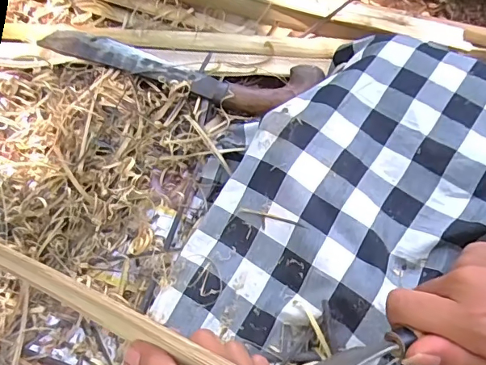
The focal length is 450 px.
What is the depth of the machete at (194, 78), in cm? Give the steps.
Endpoints: (36, 42), (320, 82)
Physical span ≈ 38.0 cm
Span in pixels = sqrt((320 - 36)^2 + (82 - 42)^2) = 287 px
Distance from the camera = focal length * physical span / span in pixels = 450 * 38.0 / 287 = 59.6 cm
